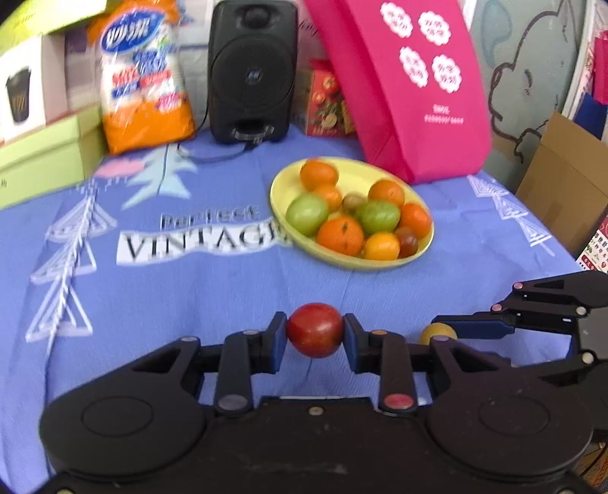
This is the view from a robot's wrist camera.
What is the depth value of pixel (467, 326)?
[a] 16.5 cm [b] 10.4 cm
[a]
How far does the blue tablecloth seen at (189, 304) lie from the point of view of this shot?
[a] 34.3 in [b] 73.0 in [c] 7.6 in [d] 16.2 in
[c]
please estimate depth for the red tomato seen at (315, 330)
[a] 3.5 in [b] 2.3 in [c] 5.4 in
[c]
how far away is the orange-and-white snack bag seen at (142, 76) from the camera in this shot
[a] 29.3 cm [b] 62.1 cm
[a]
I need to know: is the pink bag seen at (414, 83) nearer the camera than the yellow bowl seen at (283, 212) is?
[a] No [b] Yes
[a]
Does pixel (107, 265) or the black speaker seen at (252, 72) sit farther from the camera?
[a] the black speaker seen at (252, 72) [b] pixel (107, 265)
[a]
